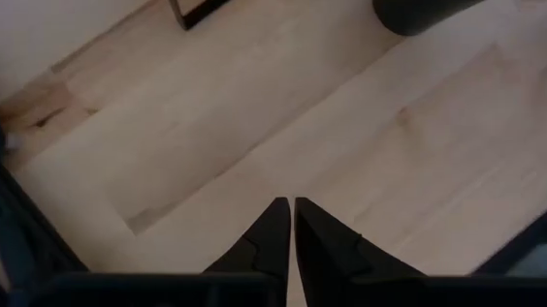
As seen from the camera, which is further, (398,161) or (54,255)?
(398,161)

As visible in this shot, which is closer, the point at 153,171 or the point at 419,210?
the point at 153,171

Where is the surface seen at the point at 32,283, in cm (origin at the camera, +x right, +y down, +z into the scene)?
(-14.8, 8.0, 18.3)

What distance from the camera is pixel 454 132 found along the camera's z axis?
0.883ft

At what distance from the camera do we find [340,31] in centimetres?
25.6

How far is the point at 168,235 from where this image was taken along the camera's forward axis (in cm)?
23.9

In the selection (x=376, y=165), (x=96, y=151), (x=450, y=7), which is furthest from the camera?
(x=376, y=165)

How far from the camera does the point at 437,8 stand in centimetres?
21.2

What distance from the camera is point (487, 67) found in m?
0.273

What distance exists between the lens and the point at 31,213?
0.213 m

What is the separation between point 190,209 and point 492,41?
0.948 feet

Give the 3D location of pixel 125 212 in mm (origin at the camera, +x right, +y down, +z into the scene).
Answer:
(-113, 45, 235)

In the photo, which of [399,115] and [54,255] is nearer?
[54,255]

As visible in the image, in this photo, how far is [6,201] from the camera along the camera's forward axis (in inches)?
7.94

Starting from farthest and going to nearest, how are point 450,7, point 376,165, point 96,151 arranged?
point 376,165
point 96,151
point 450,7

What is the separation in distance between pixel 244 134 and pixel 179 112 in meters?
0.052

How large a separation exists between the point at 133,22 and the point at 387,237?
10.39 inches

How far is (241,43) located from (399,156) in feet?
0.515

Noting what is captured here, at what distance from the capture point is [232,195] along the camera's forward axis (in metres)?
0.245

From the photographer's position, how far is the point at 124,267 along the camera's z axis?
23.4 cm

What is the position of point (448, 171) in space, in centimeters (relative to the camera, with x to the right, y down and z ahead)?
(14.8, 1.6, 26.8)

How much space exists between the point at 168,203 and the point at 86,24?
0.148m
